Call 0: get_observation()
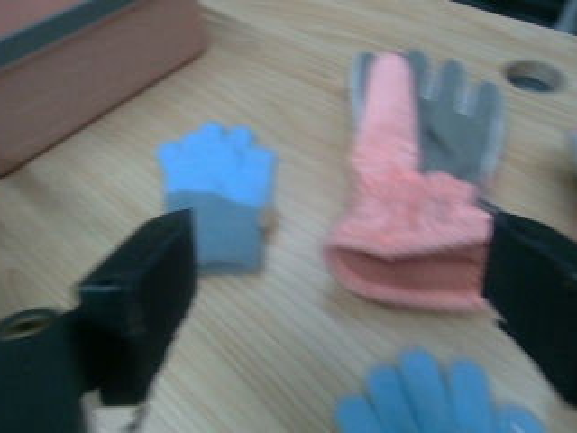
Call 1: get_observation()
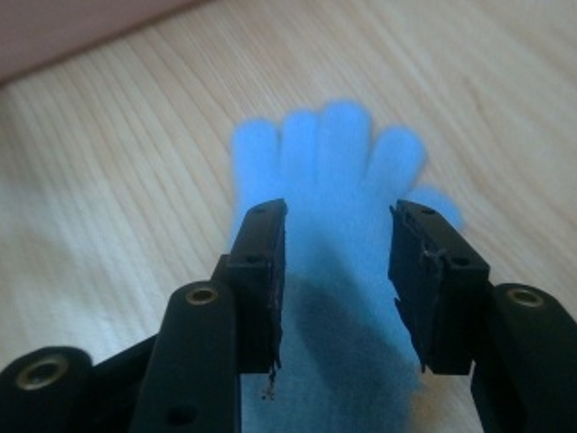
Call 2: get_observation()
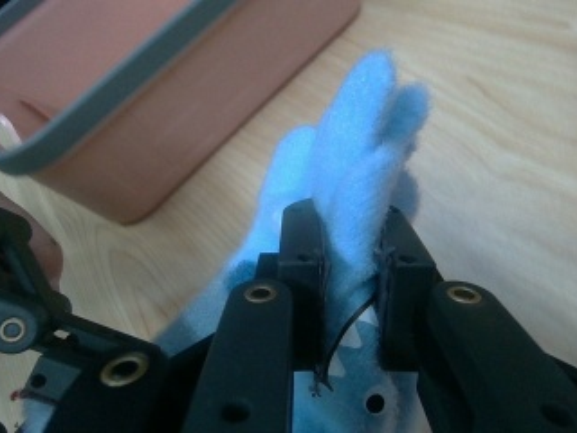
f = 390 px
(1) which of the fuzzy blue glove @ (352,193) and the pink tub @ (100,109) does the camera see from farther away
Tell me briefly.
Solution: Farther: the pink tub
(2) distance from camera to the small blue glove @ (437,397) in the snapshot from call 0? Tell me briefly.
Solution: The camera is 18.2 cm from the small blue glove @ (437,397) in the snapshot from call 0.
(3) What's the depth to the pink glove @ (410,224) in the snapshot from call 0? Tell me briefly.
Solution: I'd say 19.4 cm.
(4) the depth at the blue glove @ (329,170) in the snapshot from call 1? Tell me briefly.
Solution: 14.3 cm or so.
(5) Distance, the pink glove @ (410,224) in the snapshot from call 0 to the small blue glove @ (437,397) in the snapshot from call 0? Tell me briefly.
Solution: I get 8.3 cm.
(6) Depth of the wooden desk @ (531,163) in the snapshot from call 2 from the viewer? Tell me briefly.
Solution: It's roughly 18.6 cm from the lens.
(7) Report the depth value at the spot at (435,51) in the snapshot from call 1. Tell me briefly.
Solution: About 17.6 cm.
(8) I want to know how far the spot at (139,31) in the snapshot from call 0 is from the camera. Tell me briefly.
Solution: It's 32.2 cm away.
